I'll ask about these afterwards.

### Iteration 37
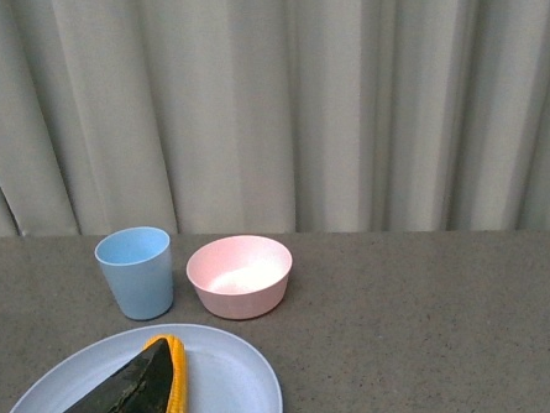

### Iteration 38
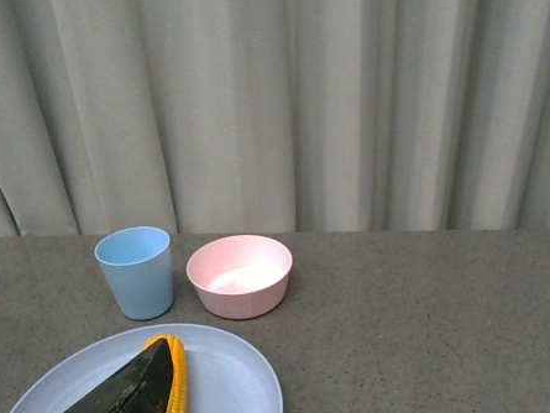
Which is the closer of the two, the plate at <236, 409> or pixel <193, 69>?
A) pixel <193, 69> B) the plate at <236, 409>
B

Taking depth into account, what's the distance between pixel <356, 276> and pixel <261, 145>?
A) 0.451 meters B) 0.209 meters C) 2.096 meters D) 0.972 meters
B

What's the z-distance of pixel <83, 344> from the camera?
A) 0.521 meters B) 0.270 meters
A

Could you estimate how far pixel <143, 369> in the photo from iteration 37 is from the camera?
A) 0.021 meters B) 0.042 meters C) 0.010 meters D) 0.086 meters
D

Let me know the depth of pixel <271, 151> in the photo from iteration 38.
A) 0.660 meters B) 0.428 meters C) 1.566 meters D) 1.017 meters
A

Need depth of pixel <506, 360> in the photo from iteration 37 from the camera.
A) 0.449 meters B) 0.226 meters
A

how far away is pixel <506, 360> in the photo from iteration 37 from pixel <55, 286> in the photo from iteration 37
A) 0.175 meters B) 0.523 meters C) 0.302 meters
B

